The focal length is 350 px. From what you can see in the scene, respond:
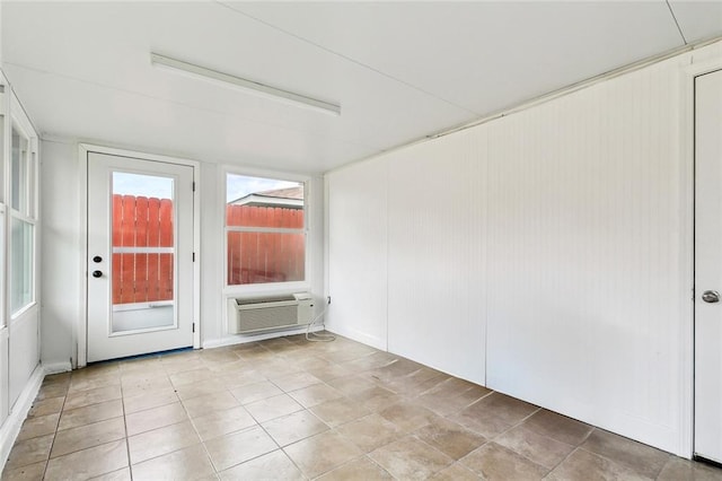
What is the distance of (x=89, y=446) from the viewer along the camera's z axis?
2.14 m

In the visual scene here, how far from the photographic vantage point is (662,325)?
6.77 ft

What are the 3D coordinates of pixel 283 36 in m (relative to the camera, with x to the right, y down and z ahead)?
(-0.40, -1.07, 1.85)

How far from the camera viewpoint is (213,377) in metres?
3.24

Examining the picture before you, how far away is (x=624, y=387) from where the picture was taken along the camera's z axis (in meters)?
2.21

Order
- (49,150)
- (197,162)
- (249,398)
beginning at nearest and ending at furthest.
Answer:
1. (249,398)
2. (49,150)
3. (197,162)

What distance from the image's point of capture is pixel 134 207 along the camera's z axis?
380cm

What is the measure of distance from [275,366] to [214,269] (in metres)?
1.48

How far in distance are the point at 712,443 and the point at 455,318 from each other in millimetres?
1725

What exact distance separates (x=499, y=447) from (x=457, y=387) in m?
0.86

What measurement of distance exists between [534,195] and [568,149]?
0.38 meters

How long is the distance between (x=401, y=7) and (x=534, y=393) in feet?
8.84

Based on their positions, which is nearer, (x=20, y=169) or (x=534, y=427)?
(x=534, y=427)

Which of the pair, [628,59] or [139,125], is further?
[139,125]

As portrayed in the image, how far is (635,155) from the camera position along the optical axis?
2.16 m

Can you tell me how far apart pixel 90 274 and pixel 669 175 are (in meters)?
4.79

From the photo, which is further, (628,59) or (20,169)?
(20,169)

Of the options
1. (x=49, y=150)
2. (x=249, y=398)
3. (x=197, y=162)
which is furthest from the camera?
(x=197, y=162)

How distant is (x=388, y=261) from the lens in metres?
3.99

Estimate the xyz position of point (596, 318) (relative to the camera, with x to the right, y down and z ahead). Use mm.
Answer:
(1552, 517, 2330)

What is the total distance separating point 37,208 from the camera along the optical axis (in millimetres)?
3234

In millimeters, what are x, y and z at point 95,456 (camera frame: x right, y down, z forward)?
(-1533, 1247, 2037)

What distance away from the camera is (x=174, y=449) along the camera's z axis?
210 centimetres
